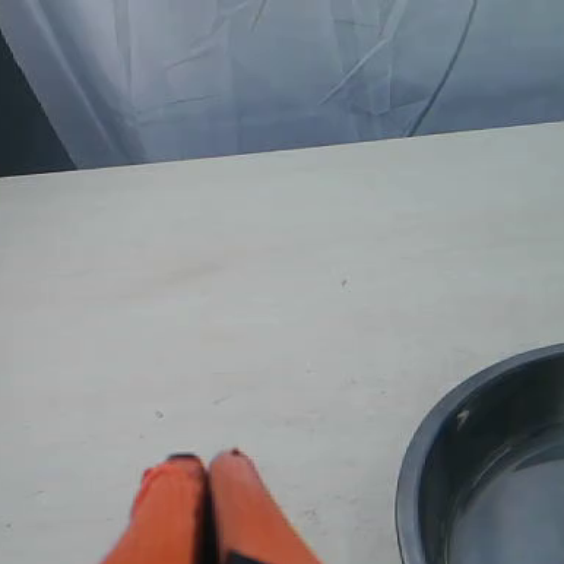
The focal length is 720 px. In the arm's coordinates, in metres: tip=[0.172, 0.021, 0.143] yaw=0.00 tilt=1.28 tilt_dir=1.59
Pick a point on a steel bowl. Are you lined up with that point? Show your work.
Steel bowl: at (553, 512)
Spot straight below the gripper: below the picture
Offset right in the picture ≈ 0.147 m
Offset up in the picture ≈ 0.130 m
Picture right, in the arm's axes = (cos(yaw), sin(yaw)) = (cos(0.00), sin(0.00)) = (1.000, 0.000)
Picture up, in the arm's axes = (-sin(yaw), cos(yaw)) = (0.000, 1.000)
Move = offset right * picture right + offset up * picture up = 0.147 * (1.000, 0.000) + 0.130 * (0.000, 1.000) = (0.147, 0.130) m
Goal = tip + move = (0.172, 0.021) + (0.147, 0.130) = (0.319, 0.151) m
Length of the move = sqrt(0.147^2 + 0.130^2) = 0.196 m
Lined up (within 0.02 m)? 0.196 >= 0.02, so no
